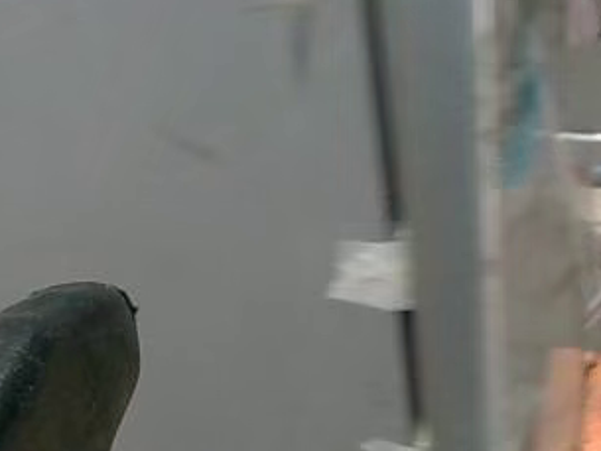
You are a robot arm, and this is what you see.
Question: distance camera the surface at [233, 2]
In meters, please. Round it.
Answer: 0.35 meters

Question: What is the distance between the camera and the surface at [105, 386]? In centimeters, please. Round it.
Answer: 9 centimeters

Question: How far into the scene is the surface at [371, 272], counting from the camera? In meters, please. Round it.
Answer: 0.39 meters

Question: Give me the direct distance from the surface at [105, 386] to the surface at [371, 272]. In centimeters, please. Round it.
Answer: 31 centimeters

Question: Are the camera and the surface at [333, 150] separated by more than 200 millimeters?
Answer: yes

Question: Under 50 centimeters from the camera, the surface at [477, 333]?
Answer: yes

